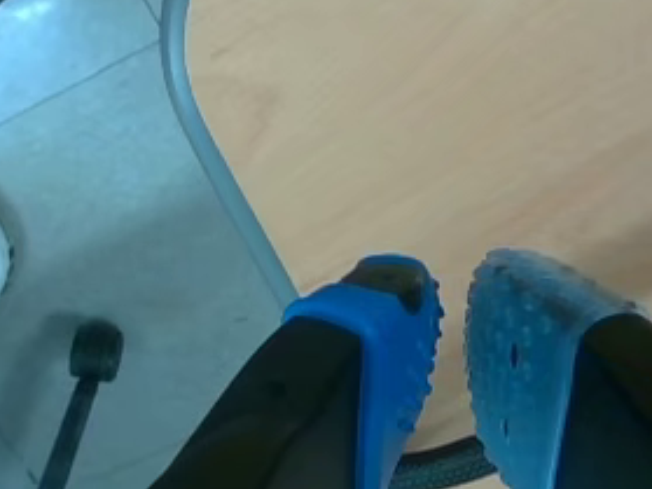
Tell me how far into the scene the spot at <400, 3> sits, measured from the camera. Answer: About 25.0 cm.
What distance is the spot at <540, 176> from the camera at? Answer: About 26.7 cm.
Estimate how far from the lens the spot at <54, 347> is. Answer: About 108.8 cm.
how far is the spot at <218, 90> from the spot at <503, 33> in real life Answer: About 8.1 cm.
Please tell me the depth of the spot at <218, 90> as seen from the camera. Answer: About 26.0 cm.
How far would I have to move to get from the spot at <540, 176> to the spot at <54, 347> in a straight line? Answer: About 91.5 cm.
Can you tell how far the spot at <503, 33> is from the camera? Answer: About 25.2 cm.
